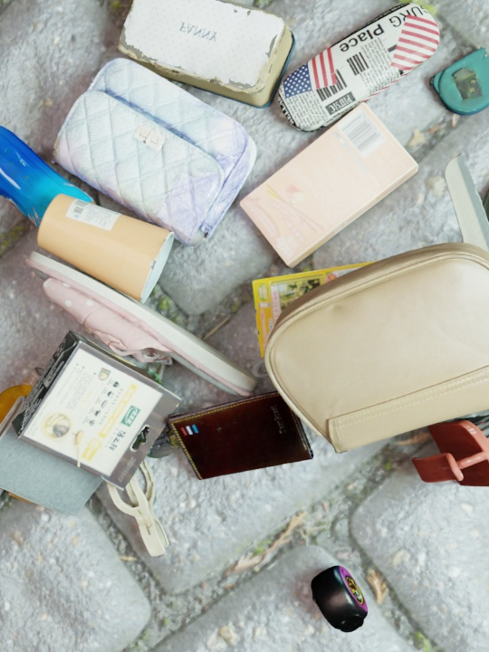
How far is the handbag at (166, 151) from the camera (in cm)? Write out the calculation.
Edges: (74, 102), (236, 197)
Actual size ~ 19.6 cm
Size in the image = sqrt((236 - 74)**2 + (197 - 102)**2) = 188 px
Focal length ~ 830 px
Depth = focal length * actual size / size in the image = 830 * 19.6 / 188 = 86.5 cm
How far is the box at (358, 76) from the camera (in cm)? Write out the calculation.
Edges: (283, 114), (434, 18)
Actual size ~ 17.7 cm
Size in the image = sqrt((434 - 283)**2 + (114 - 18)**2) = 179 px
Depth = focal length * actual size / size in the image = 830 * 17.7 / 179 = 82.1 cm
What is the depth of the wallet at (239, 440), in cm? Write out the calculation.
Edges: (179, 447), (302, 423)
Actual size ~ 12.5 cm
Size in the image = sqrt((302 - 179)**2 + (447 - 423)**2) = 125 px
Depth = focal length * actual size / size in the image = 830 * 12.5 / 125 = 83.0 cm
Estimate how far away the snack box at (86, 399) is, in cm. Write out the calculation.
Edges: (39, 380), (151, 447)
Actual size ~ 13.0 cm
Size in the image = sqrt((151 - 39)**2 + (447 - 380)**2) = 131 px
Depth = focal length * actual size / size in the image = 830 * 13.0 / 131 = 82.4 cm
